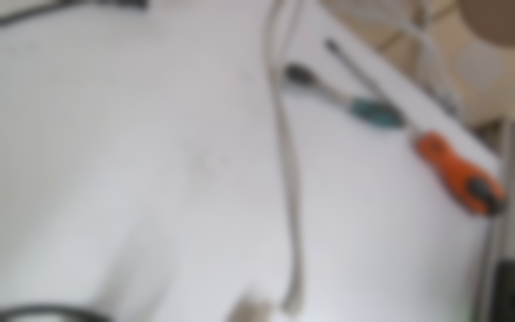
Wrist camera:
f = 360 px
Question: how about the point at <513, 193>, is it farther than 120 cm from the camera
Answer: no

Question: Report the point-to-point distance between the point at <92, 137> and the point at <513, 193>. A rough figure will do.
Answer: 50 cm

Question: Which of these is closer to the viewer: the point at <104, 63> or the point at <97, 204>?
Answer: the point at <97, 204>

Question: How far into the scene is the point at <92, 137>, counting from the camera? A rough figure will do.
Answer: 27 cm

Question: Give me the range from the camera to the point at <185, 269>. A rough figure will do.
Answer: 27 cm

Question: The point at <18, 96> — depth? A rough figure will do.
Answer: 26 cm

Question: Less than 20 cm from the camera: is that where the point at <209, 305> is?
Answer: no

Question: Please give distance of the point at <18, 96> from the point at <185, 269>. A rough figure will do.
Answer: 18 cm

